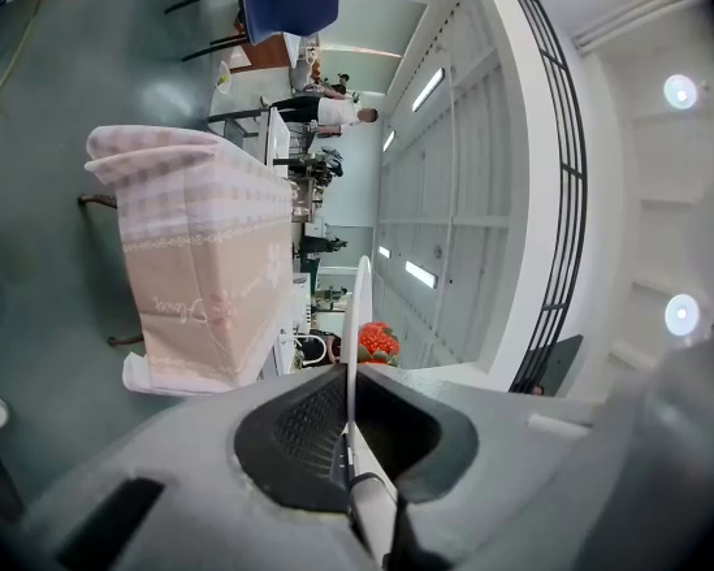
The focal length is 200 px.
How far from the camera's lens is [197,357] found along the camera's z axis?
1.304 feet

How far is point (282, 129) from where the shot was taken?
1.10 metres

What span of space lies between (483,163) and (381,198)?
3.46 metres

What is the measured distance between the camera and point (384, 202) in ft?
16.66

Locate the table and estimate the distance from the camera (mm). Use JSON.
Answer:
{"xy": [207, 252], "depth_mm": 333}

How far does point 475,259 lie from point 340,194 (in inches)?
160.51

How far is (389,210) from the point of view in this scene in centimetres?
509.4

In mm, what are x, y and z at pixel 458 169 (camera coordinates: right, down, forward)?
(1488, -1653, 2390)

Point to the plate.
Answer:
(355, 310)

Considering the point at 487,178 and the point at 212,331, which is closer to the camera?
the point at 212,331

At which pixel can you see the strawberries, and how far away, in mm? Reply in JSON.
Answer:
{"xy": [376, 340], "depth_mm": 155}

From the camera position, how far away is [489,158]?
1.79 meters

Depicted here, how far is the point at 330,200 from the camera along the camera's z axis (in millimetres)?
5138

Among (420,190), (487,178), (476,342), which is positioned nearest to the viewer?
(487,178)

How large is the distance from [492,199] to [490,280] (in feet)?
3.10

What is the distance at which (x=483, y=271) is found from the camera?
2194 mm

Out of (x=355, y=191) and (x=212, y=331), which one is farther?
(x=355, y=191)

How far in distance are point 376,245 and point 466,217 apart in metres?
3.61

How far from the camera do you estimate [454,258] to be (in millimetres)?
2742

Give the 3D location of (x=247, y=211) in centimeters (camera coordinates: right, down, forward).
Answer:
(-29.1, -19.5, 45.7)
